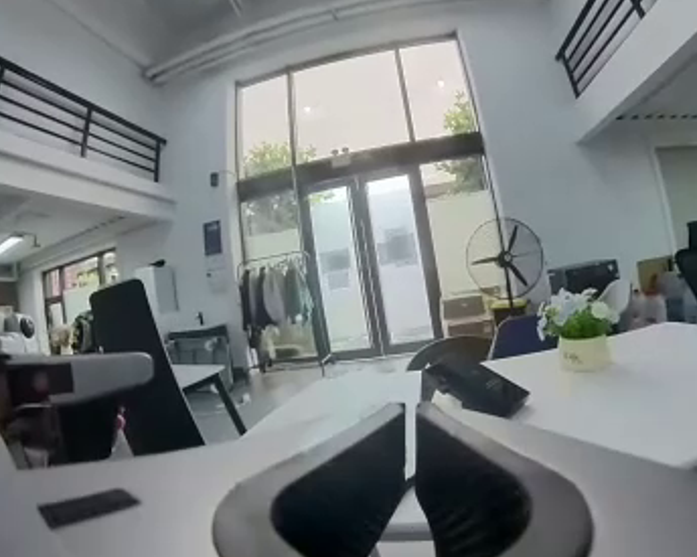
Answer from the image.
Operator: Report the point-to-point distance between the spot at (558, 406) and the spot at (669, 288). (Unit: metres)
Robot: 3.82 meters.
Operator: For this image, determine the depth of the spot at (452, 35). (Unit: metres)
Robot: 3.49 meters.
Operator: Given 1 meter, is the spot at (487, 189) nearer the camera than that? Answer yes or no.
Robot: No.
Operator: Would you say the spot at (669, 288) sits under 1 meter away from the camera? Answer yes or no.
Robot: No.
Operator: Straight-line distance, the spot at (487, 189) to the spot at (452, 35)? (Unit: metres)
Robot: 2.44 meters.
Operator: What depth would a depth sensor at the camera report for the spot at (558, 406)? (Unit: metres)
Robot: 0.45 meters.
